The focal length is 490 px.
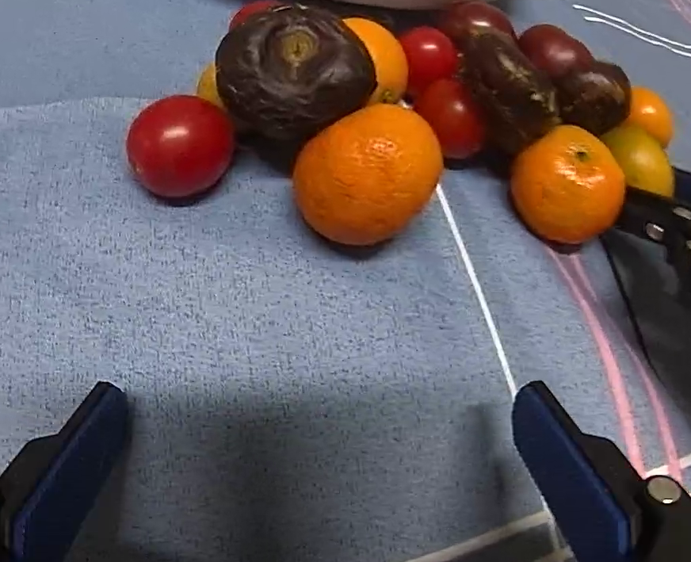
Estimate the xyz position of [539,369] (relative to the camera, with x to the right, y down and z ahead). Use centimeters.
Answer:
(6.2, 2.9, 14.5)

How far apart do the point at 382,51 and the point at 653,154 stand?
0.389ft

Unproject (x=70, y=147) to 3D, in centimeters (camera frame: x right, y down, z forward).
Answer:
(-9.2, -4.4, 14.0)

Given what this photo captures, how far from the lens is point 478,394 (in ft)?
0.447

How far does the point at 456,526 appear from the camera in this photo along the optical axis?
0.116 metres

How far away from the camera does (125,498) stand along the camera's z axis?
10.2 centimetres

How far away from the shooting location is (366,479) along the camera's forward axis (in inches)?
4.65

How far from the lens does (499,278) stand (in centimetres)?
15.8

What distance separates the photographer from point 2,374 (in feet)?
0.345

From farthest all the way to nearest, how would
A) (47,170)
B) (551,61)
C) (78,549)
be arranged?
(551,61) > (47,170) > (78,549)

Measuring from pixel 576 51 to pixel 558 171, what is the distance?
83mm

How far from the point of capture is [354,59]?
129 millimetres

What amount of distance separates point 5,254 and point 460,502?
0.485 ft

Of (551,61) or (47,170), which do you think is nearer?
(47,170)

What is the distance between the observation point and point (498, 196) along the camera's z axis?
176mm

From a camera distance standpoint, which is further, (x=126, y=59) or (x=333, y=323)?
(x=126, y=59)

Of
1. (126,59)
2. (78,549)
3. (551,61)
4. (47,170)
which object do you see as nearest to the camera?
(78,549)

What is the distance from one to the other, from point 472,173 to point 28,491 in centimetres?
17.2

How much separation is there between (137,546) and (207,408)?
0.133 ft

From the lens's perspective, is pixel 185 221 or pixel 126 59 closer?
pixel 185 221

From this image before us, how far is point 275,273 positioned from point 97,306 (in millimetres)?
52

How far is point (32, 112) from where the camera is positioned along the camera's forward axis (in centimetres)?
14.2

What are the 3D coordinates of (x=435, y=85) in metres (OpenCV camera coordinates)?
(0.034, -0.073, 0.170)
